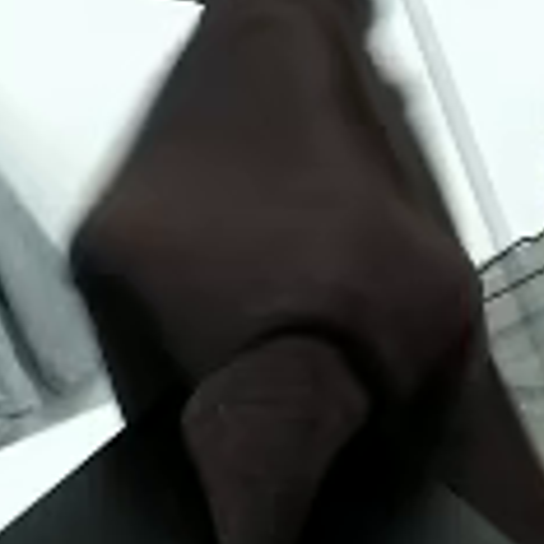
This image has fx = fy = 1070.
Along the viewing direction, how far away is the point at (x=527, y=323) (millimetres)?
Seen from the camera, the point at (x=527, y=323) lies at a depth of 947mm.
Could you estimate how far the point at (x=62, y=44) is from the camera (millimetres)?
Measured from the camera, the point at (x=62, y=44) is 1234mm away.
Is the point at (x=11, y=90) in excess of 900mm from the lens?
yes
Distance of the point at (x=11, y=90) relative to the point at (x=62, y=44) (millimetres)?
The segment joining the point at (x=62, y=44) and the point at (x=11, y=90) has a length of 93mm.
